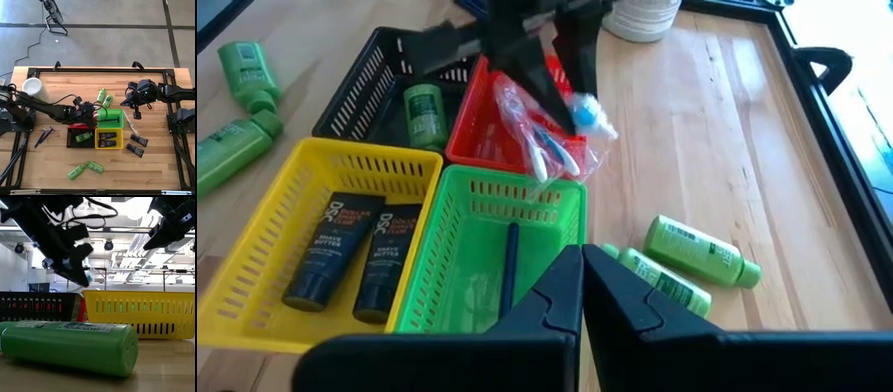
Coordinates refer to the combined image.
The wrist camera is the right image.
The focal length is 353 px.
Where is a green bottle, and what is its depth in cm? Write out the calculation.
Location: (423, 109)
Opposite edges: (406, 120), (443, 116)
Span in pixels = sqrt((443 - 406)^2 + (120 - 116)^2) = 37 px
Real span: about 3.6 cm
Distance = focal length * real span / span in pixels = 353 * 3.6 / 37 = 34.3 cm
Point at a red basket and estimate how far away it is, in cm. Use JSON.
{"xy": [482, 135], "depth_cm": 36.5}
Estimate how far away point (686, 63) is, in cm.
48.2
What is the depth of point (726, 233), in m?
0.34
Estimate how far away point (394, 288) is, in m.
0.25
